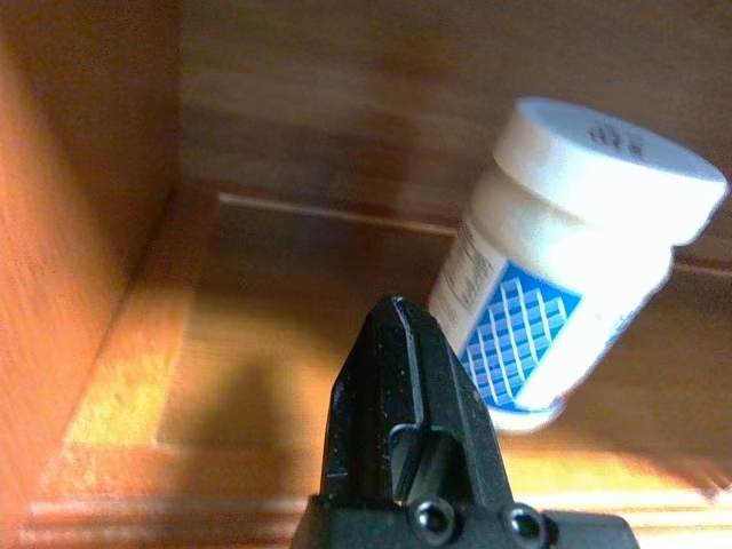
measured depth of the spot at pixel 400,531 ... 5.7 cm
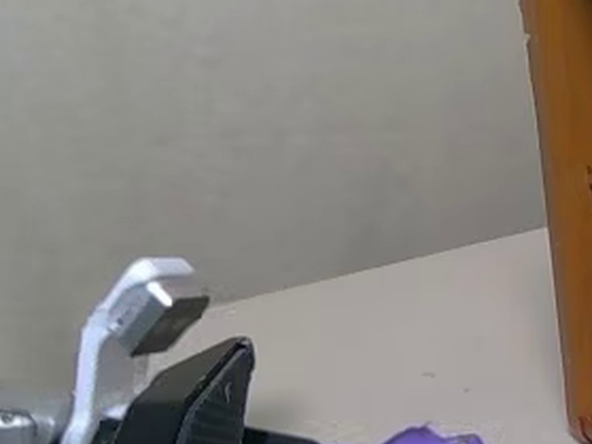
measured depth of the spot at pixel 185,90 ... 97.3 cm
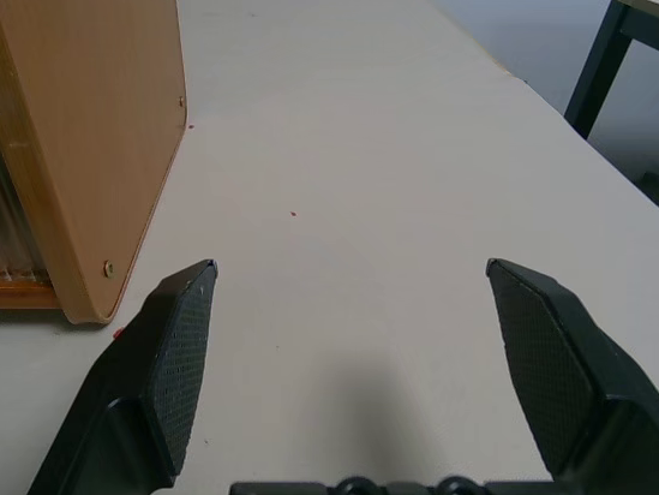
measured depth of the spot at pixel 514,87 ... 36.3 cm
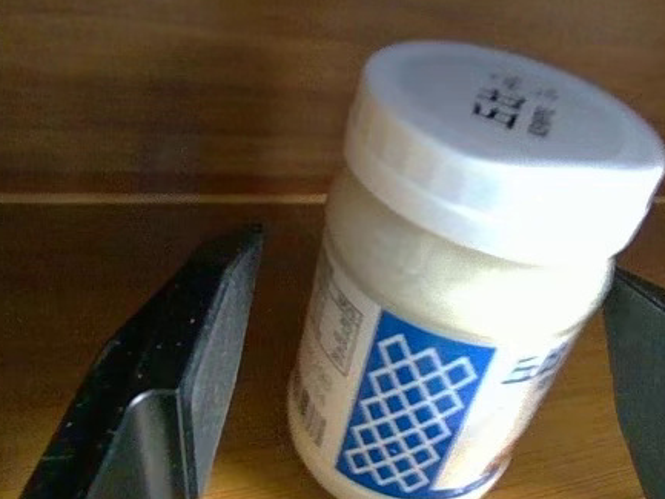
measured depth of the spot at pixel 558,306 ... 9.6 cm
